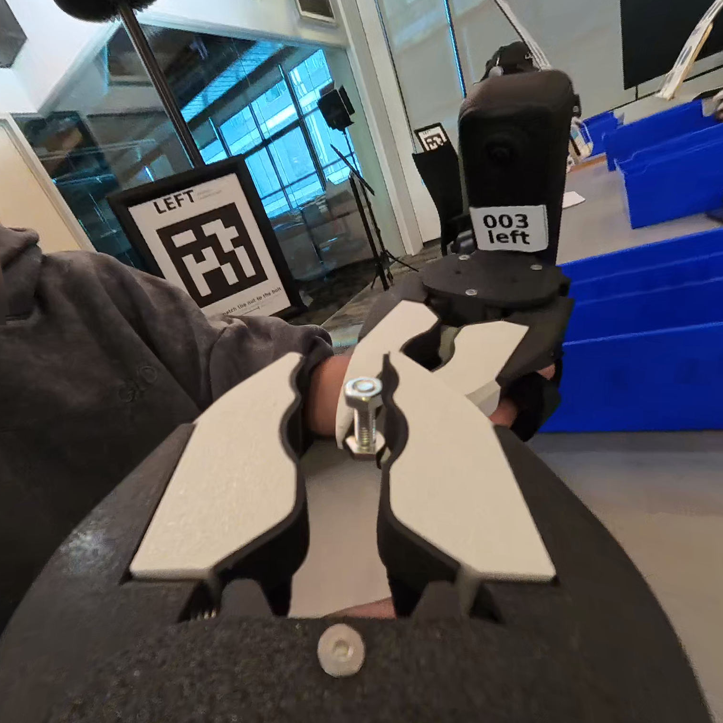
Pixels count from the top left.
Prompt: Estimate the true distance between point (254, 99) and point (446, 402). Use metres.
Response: 5.68 metres

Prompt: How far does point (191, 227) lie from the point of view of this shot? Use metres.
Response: 0.70 metres

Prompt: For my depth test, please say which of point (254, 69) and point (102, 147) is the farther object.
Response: point (254, 69)

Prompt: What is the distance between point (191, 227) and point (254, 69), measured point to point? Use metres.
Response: 4.82 metres

